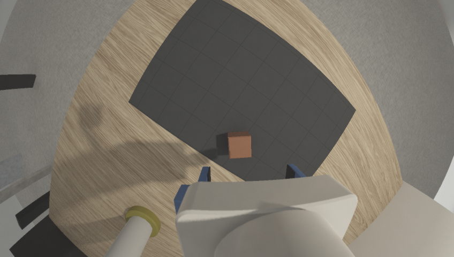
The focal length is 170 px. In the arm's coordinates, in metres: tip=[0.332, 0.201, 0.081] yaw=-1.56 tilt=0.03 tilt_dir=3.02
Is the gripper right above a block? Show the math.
Block: at (239, 144)
Where the gripper would land: (240, 143)
Offset right in the picture ≈ -0.001 m
Offset up in the picture ≈ -0.001 m
Picture right, in the arm's axes = (cos(yaw), sin(yaw)) = (cos(-1.56), sin(-1.56)) = (0.011, -1.000)
Picture up, in the arm's axes = (-sin(yaw), cos(yaw)) = (1.000, 0.011)
Move = offset right · picture right + offset up · picture up = -0.001 · (0.011, -1.000) + (-0.001) · (1.000, 0.011) = (-0.001, 0.001) m
New position = tip + move = (0.332, 0.201) + (-0.001, 0.001) = (0.331, 0.202) m
Length of the move = √((-0.001)² + 0.001²) = 0.001 m
Lined up (within 0.02 m)? 0.001 < 0.02, so yes
